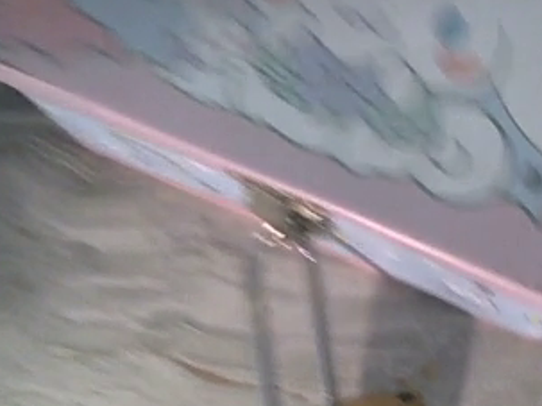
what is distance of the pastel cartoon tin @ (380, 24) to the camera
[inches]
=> about 5.9 inches
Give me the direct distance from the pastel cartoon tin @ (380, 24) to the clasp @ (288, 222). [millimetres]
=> about 55 millimetres
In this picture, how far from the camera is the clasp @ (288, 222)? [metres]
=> about 0.180 metres
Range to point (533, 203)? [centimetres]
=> about 13.7 centimetres
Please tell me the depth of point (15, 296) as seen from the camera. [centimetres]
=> about 22.2 centimetres
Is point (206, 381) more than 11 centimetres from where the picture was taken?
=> yes
